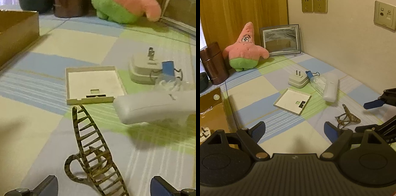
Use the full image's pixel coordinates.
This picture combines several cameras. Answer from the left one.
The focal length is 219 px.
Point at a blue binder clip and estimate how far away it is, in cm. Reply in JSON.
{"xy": [169, 69], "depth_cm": 31.0}
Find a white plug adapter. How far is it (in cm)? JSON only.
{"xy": [145, 66], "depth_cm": 32.5}
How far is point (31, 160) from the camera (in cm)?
22.3
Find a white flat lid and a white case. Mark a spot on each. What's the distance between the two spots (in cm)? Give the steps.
White flat lid: pixel (94, 85), depth ≈ 32.4 cm
White case: pixel (166, 105), depth ≈ 22.9 cm
Difference across the image ≈ 9.0 cm
Depth difference = 32.4 - 22.9 = 9.5 cm
Straight-line distance = sqrt(difference across the image^2 + depth difference^2) = sqrt(9.0^2 + 9.5^2) = 13.1 cm
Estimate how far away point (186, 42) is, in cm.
48.5
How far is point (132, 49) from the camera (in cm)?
42.6
